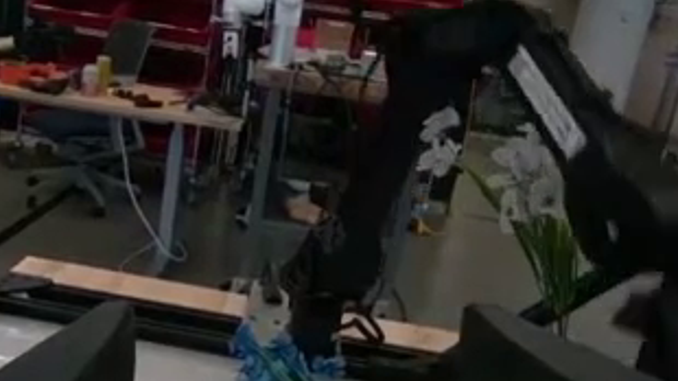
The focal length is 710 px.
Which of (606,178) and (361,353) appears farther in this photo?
(361,353)

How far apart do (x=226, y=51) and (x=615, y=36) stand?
346.4 centimetres

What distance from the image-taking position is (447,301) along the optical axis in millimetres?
3321

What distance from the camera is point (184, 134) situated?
3017 millimetres

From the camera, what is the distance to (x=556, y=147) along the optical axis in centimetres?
49.8

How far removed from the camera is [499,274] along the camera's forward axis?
3.83 m

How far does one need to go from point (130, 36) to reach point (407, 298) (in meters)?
1.81

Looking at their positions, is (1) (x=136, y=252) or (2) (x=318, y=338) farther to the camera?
(1) (x=136, y=252)

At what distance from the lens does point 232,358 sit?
772 millimetres

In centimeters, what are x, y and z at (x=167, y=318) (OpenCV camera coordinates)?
(-20.5, 15.2, 82.0)

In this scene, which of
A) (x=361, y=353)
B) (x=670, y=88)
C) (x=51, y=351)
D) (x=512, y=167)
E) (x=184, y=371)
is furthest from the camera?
(x=670, y=88)

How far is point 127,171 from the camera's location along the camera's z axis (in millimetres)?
3481

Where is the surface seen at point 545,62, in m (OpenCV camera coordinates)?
(0.142, -0.089, 0.526)

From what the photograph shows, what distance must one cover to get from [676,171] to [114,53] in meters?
3.23

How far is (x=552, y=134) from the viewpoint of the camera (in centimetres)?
50.5

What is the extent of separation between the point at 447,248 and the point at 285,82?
1740 mm

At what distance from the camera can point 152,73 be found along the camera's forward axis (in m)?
3.59

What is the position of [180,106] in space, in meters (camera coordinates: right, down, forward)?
(-0.669, -0.351, 2.918)

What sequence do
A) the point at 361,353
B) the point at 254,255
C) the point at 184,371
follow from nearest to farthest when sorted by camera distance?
1. the point at 184,371
2. the point at 361,353
3. the point at 254,255

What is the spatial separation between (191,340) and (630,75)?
5.14m

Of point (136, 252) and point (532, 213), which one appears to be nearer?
point (532, 213)

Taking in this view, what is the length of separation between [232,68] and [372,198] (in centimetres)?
227.0

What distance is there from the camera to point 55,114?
3.54m
